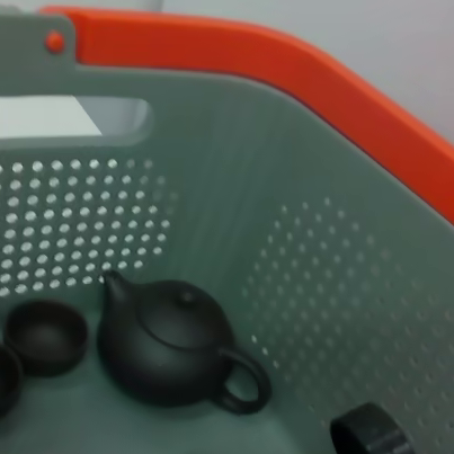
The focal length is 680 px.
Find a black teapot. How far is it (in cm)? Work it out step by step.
Position in the image: (166, 338)
Edge pixels: (179, 405), (192, 286)
Size in the image = sqrt((192 - 179)^2 + (405 - 286)^2) = 120 px
True size ≈ 7.0 cm
Depth = focal length * true size / size in the image = 680 * 7.0 / 120 = 39.7 cm
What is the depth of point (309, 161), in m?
0.354
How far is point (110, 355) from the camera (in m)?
0.387
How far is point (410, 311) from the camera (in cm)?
31.4
